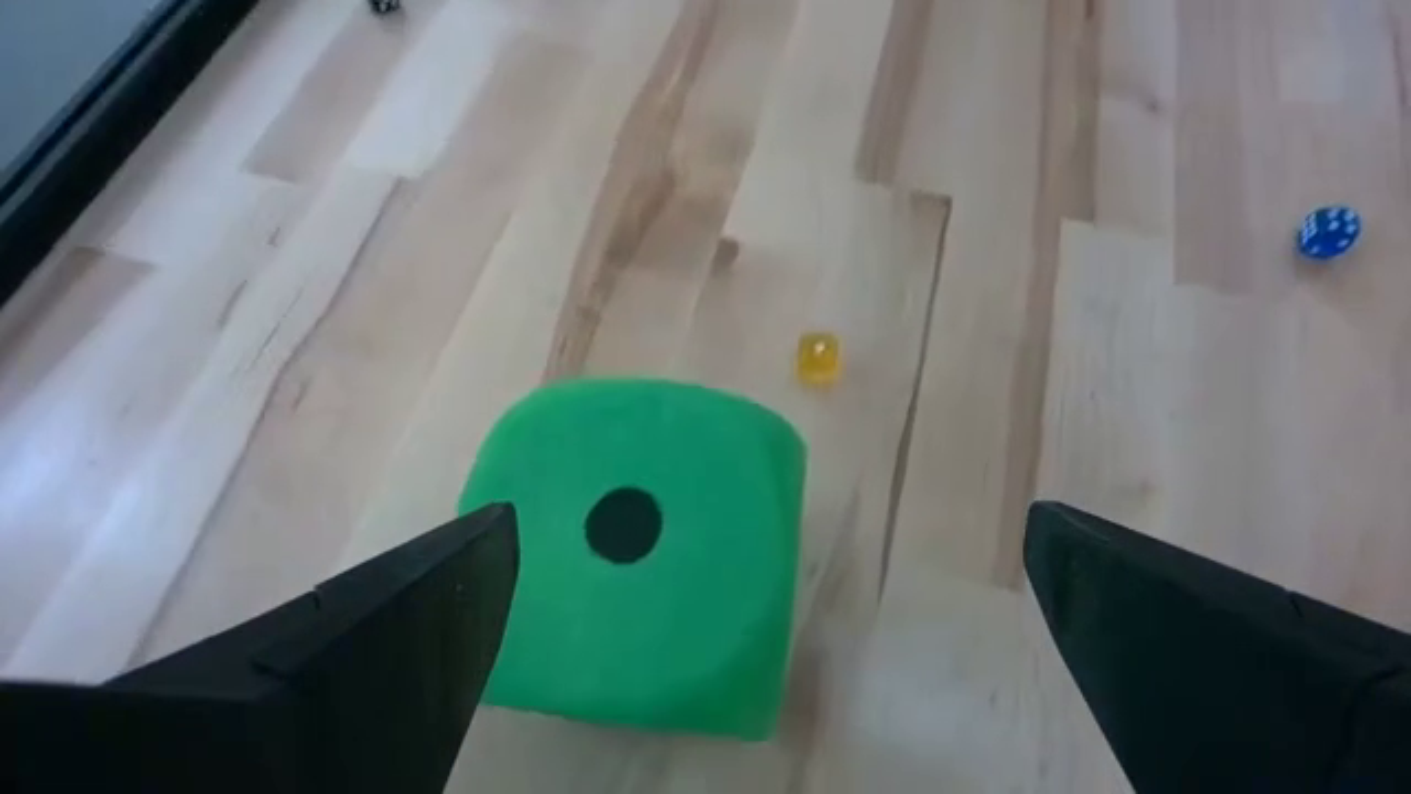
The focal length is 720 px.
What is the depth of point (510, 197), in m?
0.302
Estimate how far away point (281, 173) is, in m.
0.312
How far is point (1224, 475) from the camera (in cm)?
23.8
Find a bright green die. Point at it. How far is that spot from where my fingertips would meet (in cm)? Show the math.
Where the fingertips would meet: at (778, 527), depth ≈ 11.0 cm
Bright green die: at (644, 470), depth ≈ 16.2 cm
Ahead = object depth - fingertip depth = 16.2 - 11.0 = 5.2 cm
Right of the fingertips ≈ -2.5 cm
Down from the fingertips ≈ -0.4 cm
Distance = √(ahead² + right² + down²) = √(5.2² + (-2.5)² + (-0.4)²) = 5.8 cm
